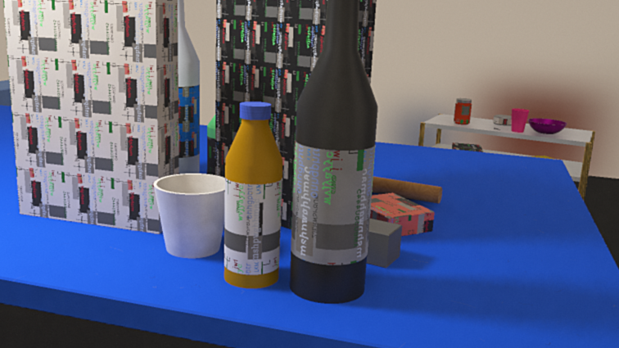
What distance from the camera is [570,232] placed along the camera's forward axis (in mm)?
836

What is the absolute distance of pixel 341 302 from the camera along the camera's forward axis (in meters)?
0.603

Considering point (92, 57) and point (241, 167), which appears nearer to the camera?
point (241, 167)

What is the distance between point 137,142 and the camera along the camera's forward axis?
0.738 metres

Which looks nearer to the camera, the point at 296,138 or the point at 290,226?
the point at 296,138

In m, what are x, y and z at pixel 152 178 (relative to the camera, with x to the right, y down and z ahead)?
(-0.186, 0.005, 0.744)

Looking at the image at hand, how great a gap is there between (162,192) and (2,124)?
0.864m

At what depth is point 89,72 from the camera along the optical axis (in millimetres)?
732

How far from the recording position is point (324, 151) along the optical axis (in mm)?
565

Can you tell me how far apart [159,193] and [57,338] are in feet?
5.967

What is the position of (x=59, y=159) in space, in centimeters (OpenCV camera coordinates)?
(-30.7, -1.8, 77.1)

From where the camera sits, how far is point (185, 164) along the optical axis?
979mm

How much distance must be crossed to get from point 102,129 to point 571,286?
1.819 ft

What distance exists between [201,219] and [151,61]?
190mm

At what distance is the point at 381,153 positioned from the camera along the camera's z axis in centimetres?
125.3

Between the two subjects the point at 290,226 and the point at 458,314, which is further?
the point at 290,226

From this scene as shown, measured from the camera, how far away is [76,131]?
2.479 feet
